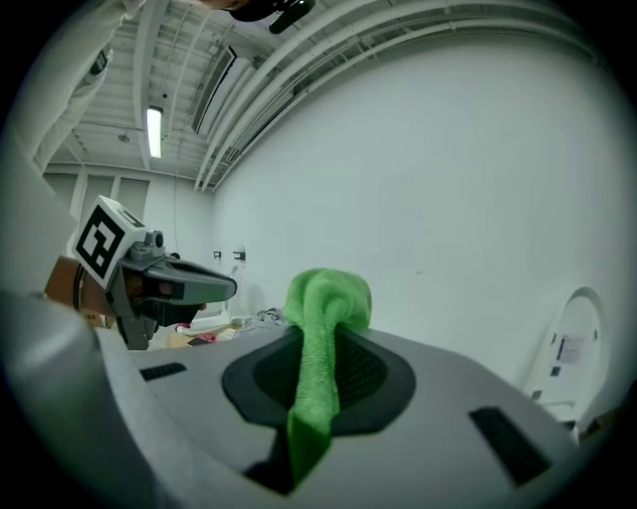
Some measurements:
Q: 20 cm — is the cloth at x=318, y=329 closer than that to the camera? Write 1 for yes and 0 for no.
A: 1
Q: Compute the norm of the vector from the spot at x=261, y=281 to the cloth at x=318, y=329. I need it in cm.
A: 139.0 cm
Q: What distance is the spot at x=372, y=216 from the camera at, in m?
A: 0.685 m
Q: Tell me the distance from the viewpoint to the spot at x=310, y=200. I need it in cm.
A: 96.5 cm
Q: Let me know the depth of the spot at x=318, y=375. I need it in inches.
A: 3.3 in
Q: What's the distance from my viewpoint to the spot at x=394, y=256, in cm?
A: 61.2 cm
